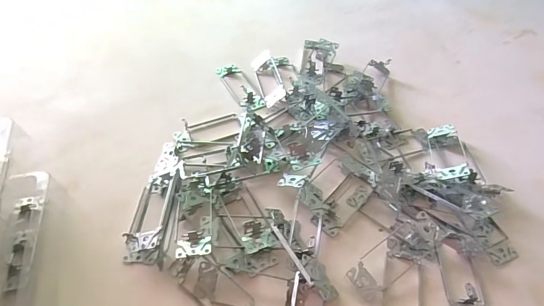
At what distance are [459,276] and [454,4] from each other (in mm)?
559

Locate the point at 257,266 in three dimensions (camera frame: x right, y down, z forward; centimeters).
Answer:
(-1.5, 11.5, 35.3)

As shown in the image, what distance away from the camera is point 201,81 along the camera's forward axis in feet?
1.73

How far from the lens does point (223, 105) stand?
0.49m

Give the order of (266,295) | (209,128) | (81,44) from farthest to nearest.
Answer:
(81,44), (209,128), (266,295)

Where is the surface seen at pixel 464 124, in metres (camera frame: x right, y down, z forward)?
(0.268, -0.040, 0.485)

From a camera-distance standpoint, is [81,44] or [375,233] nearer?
[375,233]

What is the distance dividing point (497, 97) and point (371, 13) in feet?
0.87

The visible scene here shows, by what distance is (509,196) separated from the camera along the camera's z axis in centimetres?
40.4

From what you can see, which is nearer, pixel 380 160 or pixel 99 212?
pixel 99 212

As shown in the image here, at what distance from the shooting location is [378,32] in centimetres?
61.6

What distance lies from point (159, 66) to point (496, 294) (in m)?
0.52

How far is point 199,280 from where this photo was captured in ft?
1.10

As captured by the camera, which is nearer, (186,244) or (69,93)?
(186,244)

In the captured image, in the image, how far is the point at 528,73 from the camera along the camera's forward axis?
0.56 metres

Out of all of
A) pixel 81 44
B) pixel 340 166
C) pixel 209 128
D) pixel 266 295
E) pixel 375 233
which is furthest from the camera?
pixel 81 44

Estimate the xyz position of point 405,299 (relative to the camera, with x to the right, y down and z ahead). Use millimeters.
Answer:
(130, 142, 338)

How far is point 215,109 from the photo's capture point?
0.49 metres

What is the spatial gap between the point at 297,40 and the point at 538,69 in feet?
1.32

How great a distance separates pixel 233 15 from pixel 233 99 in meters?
0.22

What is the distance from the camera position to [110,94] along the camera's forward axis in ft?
1.67

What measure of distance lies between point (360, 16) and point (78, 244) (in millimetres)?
575

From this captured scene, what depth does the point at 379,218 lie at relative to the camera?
39.0 cm
